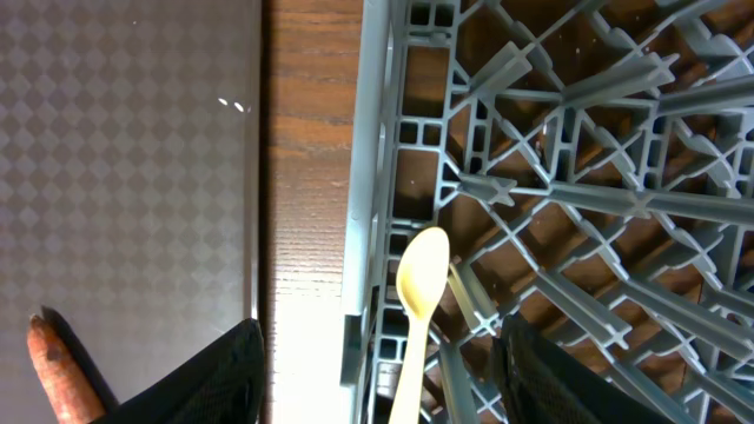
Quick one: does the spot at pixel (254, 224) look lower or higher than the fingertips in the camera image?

higher

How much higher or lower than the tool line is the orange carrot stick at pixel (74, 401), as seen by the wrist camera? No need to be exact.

down 0.15 metres

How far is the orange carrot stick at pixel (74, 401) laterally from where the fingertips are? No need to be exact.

left 0.20 metres

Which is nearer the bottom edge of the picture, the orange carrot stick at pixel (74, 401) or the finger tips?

the orange carrot stick at pixel (74, 401)

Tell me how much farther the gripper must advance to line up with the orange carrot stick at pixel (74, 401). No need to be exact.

about 0.11 metres

